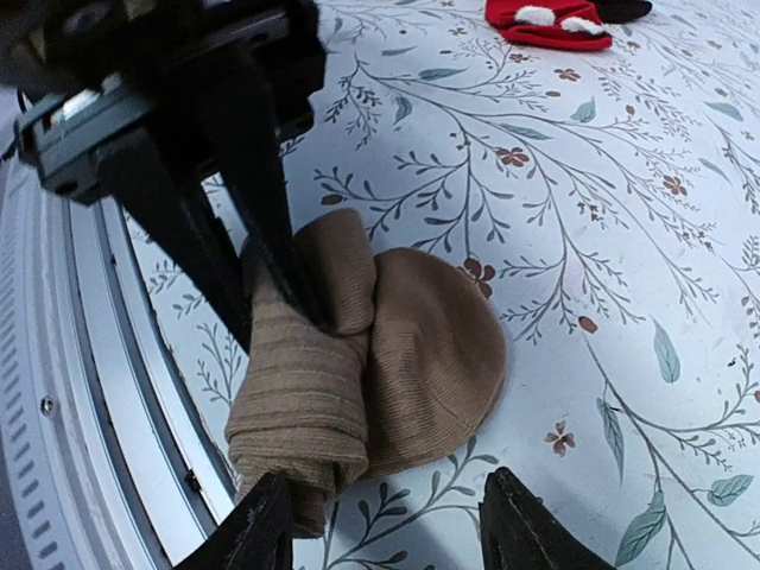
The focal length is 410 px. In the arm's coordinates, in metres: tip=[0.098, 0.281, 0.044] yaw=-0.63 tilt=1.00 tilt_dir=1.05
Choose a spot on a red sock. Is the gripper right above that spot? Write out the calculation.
Red sock: at (558, 24)
Going straight down, the gripper lands at: (404, 493)
Offset right in the image ≈ 0.123 m
Offset up in the image ≈ 0.259 m
Image right, in the arm's axes = (cos(yaw), sin(yaw)) = (cos(-0.63), sin(-0.63)) = (0.808, -0.589)
Image up, in the arm's axes = (-sin(yaw), cos(yaw)) = (0.589, 0.808)
Move = offset right * image right + offset up * image up = 0.123 * (0.808, -0.589) + 0.259 * (0.589, 0.808) = (0.252, 0.137) m
Goal = tip + move = (0.098, 0.281) + (0.252, 0.137) = (0.350, 0.418) m
Length of the move = sqrt(0.252^2 + 0.137^2) = 0.287 m
Lined up (within 0.02 m)? 0.287 >= 0.02, so no
